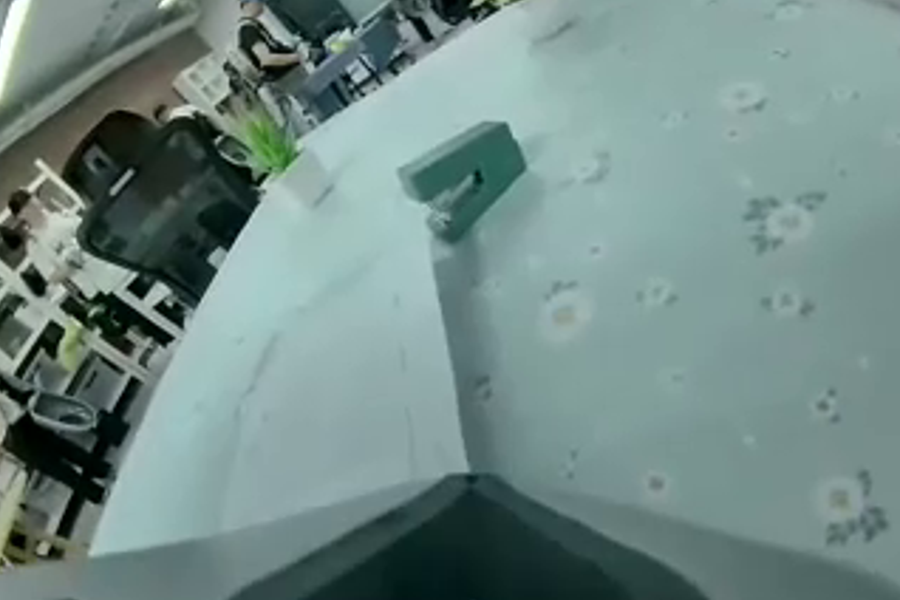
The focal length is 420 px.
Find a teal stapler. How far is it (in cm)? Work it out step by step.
Position in the image: (465, 171)
Endpoints: (428, 205), (517, 139)
Size in pixels = sqrt((517 - 428)**2 + (205 - 139)**2) = 111 px
Actual size ~ 6.0 cm
Distance = focal length * actual size / size in pixels = 420 * 6.0 / 111 = 22.7 cm
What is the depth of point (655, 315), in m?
0.13
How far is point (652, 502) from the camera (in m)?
0.09
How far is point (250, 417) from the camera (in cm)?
22.4
